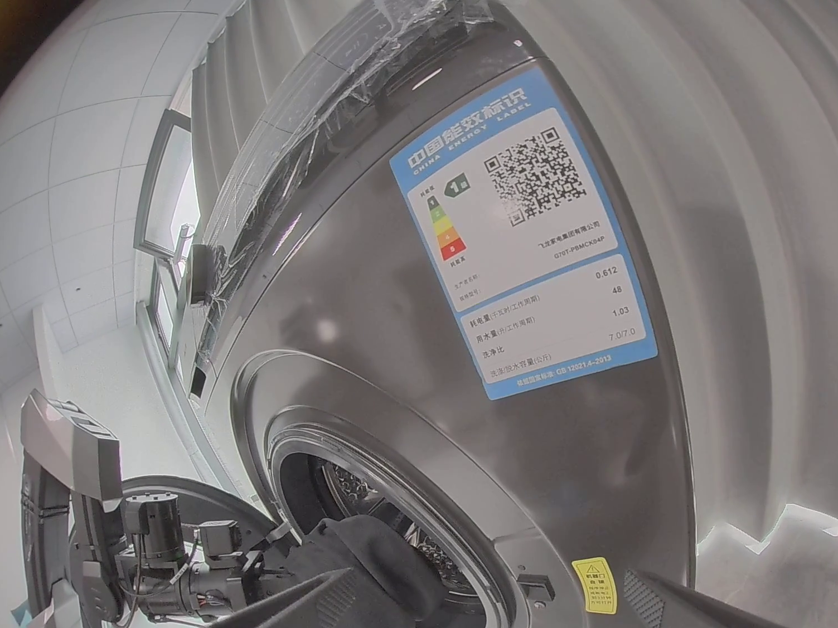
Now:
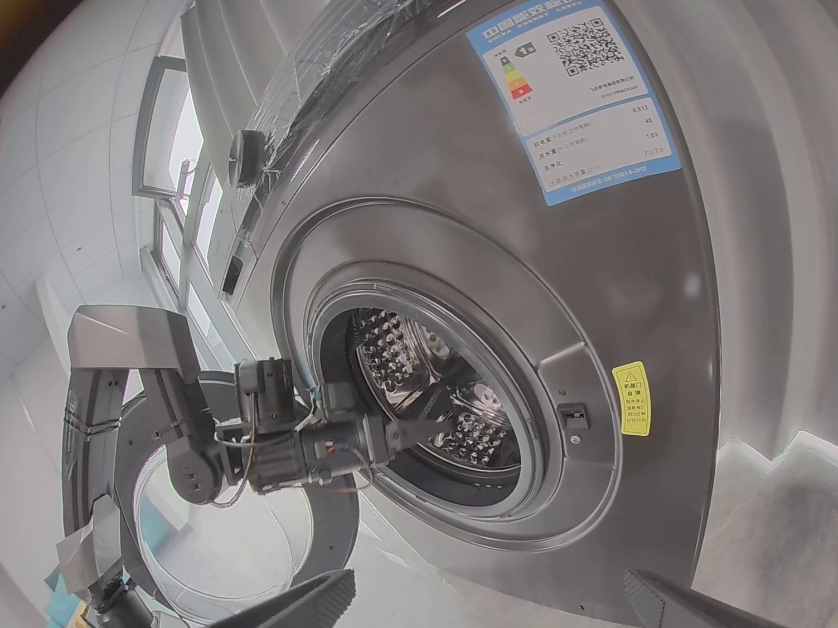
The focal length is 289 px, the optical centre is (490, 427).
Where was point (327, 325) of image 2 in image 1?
[284, 458]
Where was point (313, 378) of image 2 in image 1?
[276, 497]
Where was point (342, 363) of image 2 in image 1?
[306, 487]
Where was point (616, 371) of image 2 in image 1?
[577, 564]
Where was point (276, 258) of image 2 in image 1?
[233, 381]
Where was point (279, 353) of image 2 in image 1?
[243, 465]
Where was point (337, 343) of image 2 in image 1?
[299, 471]
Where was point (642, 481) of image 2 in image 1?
out of view
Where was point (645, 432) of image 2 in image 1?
[611, 611]
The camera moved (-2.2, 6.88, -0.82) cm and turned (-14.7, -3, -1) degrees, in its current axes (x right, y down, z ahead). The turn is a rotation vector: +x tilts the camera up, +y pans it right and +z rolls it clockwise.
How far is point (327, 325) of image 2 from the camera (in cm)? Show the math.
Same point in image 1: (284, 458)
Lens distortion: too large to triangulate
Estimated depth ≈ 27.0 cm
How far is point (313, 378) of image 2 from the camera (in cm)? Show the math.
Same point in image 1: (276, 497)
Lens distortion: too large to triangulate
Estimated depth ≈ 37.1 cm
